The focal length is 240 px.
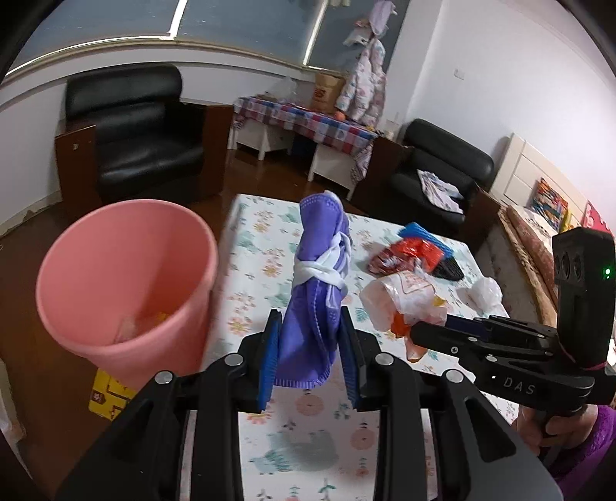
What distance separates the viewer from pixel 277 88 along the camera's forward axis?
1.67m

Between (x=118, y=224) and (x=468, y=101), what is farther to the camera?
(x=468, y=101)

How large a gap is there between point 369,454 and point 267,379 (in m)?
0.15

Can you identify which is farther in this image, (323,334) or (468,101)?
(468,101)

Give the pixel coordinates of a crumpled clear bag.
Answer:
[485,290]

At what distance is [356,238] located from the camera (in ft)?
1.28

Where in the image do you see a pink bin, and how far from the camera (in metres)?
[127, 285], 0.295 metres

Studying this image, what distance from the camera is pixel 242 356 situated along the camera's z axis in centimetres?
8.0

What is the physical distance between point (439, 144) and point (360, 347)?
1.99m

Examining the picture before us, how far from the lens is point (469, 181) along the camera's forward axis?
1455 mm

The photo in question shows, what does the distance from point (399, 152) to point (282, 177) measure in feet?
2.90

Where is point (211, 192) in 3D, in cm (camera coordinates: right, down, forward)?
(-55.4, -34.6, 123.2)

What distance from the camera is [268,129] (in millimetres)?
1797

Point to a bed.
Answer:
[539,231]

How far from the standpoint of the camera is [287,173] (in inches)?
72.57

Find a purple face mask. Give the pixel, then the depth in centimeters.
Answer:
[317, 285], 10.7 centimeters

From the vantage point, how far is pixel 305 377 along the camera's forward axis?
0.344ft

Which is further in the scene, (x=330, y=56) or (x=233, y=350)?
(x=330, y=56)

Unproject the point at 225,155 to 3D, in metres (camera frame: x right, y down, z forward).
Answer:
(-0.454, -0.534, 1.148)

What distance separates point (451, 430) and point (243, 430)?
15.5 cm

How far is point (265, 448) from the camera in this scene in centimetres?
13.2
